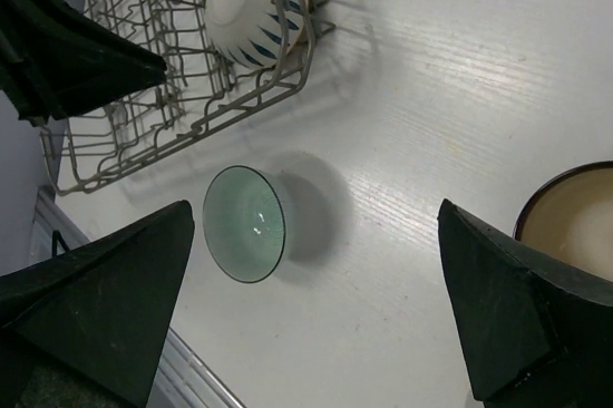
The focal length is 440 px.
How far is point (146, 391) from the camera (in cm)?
11.4
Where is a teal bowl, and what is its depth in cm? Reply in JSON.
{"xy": [246, 213], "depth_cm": 46.6}
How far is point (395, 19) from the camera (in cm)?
38.4
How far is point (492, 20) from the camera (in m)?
0.34
